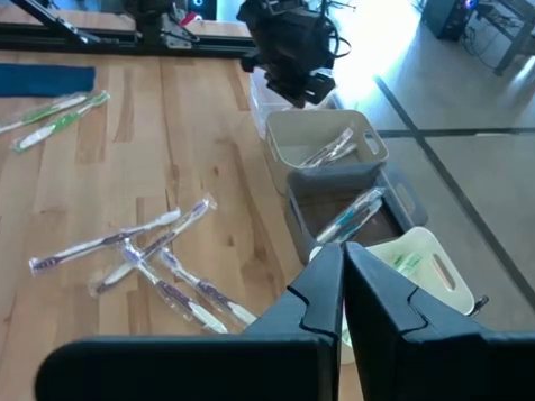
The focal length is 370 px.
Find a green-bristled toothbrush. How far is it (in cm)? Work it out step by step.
Location: (20, 145)
Edge pixels: (12, 149), (108, 96)
Size in the image = sqrt((108 - 12)**2 + (149 - 96)**2) = 110 px
Physical size ~ 18.4 cm
Distance from the camera = focal length * physical size / size in the image = 370 * 18.4 / 110 = 61.9 cm
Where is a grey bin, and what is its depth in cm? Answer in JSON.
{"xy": [323, 189], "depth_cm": 60.3}
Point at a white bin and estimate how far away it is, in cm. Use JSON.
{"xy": [435, 275], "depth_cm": 53.0}
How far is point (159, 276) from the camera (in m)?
0.479
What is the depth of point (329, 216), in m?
0.610
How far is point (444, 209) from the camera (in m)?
1.928
